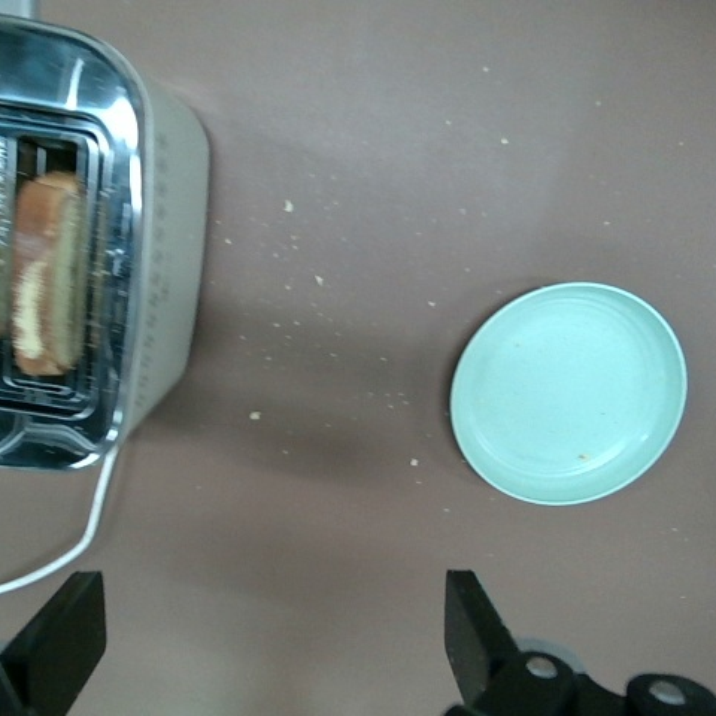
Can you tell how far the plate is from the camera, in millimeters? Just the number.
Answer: 505
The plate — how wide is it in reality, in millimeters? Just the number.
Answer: 199
